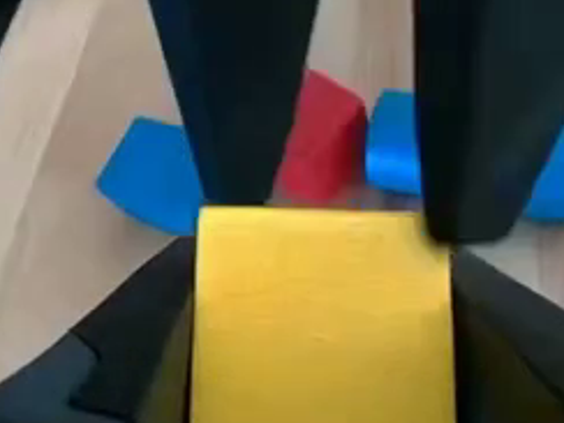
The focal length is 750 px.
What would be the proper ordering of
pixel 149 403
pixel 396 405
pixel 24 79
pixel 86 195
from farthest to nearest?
pixel 24 79 → pixel 86 195 → pixel 396 405 → pixel 149 403

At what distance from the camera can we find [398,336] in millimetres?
89

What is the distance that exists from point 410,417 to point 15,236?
214 mm

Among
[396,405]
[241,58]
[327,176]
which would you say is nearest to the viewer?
[396,405]

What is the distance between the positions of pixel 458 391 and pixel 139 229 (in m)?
0.182

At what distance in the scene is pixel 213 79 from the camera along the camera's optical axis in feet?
0.401

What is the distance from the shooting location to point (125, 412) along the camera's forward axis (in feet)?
0.201

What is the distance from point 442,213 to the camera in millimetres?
88

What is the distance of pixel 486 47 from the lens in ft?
0.260

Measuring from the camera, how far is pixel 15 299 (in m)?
0.256

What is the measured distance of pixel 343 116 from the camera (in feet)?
0.732

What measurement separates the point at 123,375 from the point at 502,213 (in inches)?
1.94

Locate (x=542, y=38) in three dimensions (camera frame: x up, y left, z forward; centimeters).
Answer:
(1.9, -2.9, 8.3)

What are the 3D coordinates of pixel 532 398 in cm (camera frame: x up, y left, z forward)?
(-1.7, -2.3, 7.2)

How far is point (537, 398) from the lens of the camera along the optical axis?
71 millimetres

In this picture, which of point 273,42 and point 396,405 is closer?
point 396,405

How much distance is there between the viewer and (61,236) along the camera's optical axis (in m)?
0.264

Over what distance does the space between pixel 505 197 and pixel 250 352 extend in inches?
1.38

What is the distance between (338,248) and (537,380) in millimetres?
28

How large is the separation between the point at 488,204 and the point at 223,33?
5.7cm

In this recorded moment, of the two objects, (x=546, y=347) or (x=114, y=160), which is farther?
(x=114, y=160)

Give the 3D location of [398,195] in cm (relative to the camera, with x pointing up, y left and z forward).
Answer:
(0.6, -3.6, 23.8)

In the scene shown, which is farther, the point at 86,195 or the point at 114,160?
the point at 86,195
